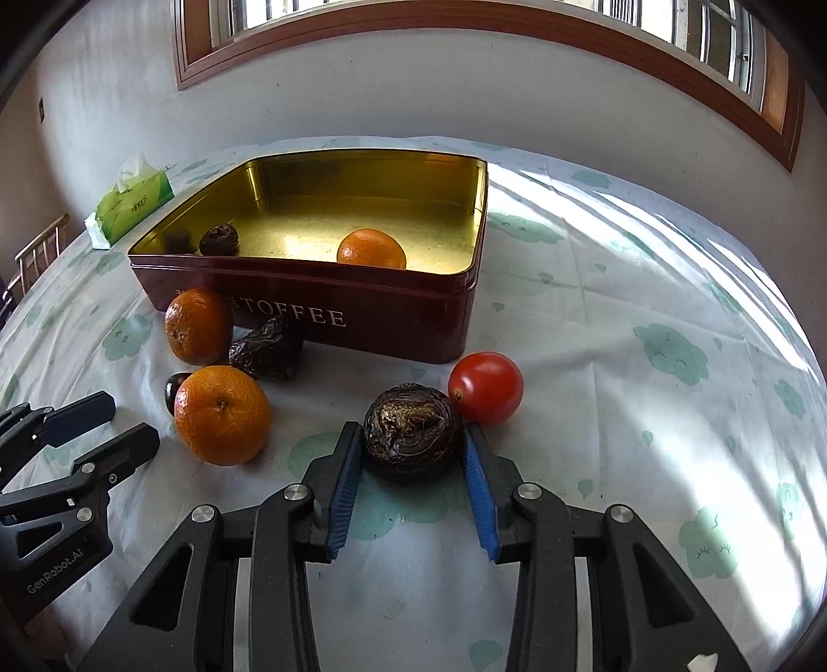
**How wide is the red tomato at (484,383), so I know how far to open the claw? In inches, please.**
Approx. 1.2 inches.

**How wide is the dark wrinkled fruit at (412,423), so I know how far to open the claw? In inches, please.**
Approx. 1.4 inches.

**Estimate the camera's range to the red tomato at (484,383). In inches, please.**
Approx. 4.6 inches.

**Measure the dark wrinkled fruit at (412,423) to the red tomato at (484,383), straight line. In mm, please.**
Approx. 31 millimetres.

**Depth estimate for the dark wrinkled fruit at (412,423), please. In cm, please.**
Approx. 10.7 centimetres.

